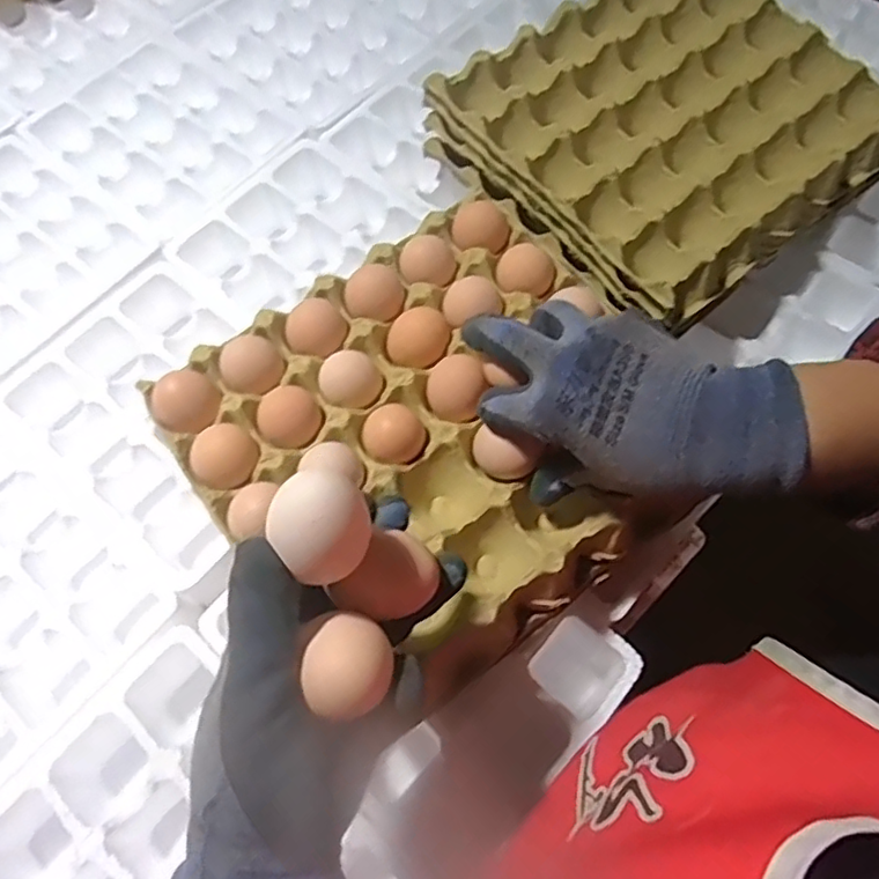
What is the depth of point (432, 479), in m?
0.42
